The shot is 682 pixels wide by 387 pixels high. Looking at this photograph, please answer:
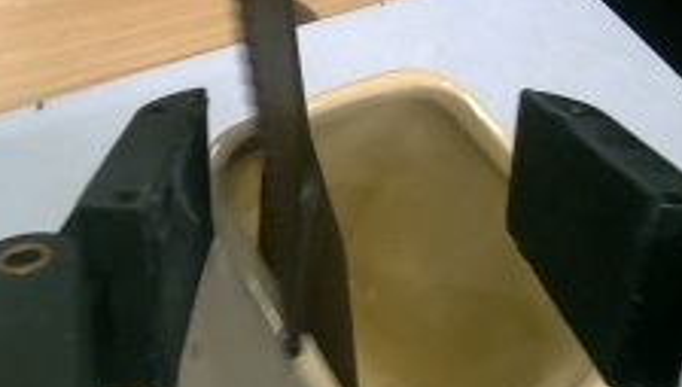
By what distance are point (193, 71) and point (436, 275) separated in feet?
0.484

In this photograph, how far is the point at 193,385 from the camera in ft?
0.446

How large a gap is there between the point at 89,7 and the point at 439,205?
21.0 centimetres

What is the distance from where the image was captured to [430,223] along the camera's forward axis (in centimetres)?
18.1

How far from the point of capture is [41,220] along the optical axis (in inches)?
8.35

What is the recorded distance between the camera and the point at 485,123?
0.528 ft

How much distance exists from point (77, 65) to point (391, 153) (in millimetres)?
172

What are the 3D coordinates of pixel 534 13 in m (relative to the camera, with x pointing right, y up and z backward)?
(0.125, 0.117, -0.427)

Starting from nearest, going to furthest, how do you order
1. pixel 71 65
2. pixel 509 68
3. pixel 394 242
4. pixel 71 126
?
pixel 394 242
pixel 71 126
pixel 71 65
pixel 509 68

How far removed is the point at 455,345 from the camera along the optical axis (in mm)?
187

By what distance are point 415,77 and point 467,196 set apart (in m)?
0.033

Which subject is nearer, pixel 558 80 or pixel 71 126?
pixel 71 126

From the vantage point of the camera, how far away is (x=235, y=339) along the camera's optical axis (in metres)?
0.116

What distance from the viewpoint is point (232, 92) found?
0.921ft

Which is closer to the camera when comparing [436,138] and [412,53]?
[436,138]

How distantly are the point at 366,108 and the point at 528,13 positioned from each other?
0.308 meters

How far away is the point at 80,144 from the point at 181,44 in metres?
0.097

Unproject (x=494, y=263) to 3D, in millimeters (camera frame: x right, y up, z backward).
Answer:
(38, -17, -170)

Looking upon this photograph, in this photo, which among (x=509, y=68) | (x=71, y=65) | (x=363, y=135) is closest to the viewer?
(x=363, y=135)

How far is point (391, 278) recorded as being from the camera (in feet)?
0.653

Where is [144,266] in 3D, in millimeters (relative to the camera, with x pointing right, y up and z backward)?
(-22, -8, -72)

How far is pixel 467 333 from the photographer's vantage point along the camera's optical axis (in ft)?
0.602

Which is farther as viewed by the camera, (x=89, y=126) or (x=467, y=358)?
(x=89, y=126)
